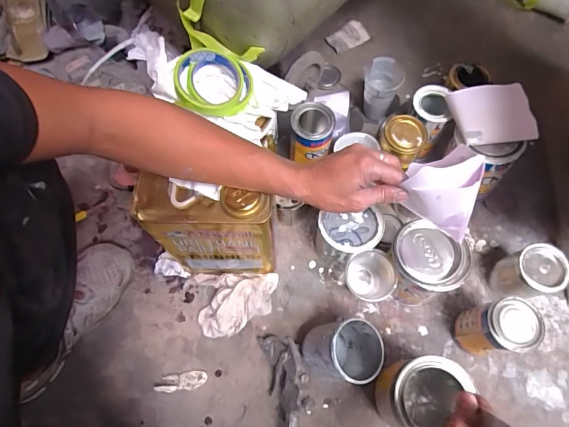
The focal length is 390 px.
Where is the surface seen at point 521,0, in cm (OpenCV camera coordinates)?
(57.7, -52.0, 95.7)

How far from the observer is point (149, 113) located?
0.39 meters

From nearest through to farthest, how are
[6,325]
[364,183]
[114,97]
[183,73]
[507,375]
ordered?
[6,325]
[114,97]
[364,183]
[183,73]
[507,375]

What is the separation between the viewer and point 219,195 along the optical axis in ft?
1.57

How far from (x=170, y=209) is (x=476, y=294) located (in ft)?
1.74

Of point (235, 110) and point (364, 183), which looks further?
point (235, 110)

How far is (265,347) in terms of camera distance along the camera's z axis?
618 mm

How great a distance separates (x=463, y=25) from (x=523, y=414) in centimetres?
78.0

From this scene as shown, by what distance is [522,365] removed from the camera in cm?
63.6

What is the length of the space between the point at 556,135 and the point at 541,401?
0.49m

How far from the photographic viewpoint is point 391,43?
0.91 metres

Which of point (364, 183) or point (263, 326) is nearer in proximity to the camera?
point (364, 183)

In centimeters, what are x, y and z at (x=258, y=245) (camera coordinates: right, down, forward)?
(-3.6, 4.3, 54.0)

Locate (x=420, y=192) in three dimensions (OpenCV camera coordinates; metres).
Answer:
(0.150, -0.023, 0.435)

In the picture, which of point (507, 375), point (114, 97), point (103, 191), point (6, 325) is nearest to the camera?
point (6, 325)

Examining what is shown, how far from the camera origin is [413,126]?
2.124 ft

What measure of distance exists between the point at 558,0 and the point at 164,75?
2.966ft

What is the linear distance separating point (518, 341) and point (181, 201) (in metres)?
0.48

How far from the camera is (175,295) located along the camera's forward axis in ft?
2.26

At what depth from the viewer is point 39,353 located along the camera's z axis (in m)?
0.54

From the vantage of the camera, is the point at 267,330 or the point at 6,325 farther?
the point at 267,330

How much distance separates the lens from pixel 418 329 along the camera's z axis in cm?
65.8

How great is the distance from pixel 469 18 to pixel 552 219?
0.47 m
